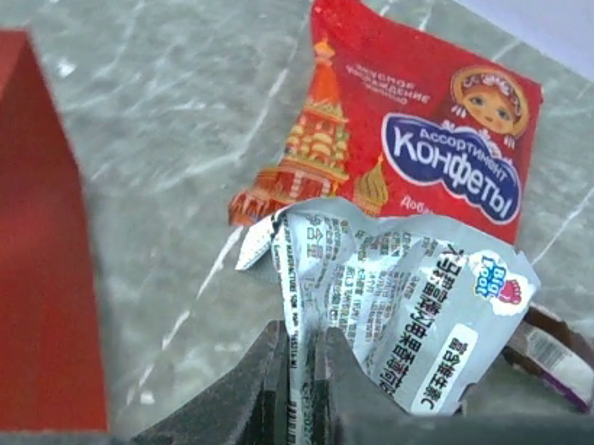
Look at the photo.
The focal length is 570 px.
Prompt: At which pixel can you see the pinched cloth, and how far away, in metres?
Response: I'd need a view that shows the pinched cloth, and this one doesn't.

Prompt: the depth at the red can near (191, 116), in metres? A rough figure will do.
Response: I don't see the red can anywhere in the frame.

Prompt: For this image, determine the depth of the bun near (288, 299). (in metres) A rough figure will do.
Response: I'd need a view that shows the bun, and this one doesn't.

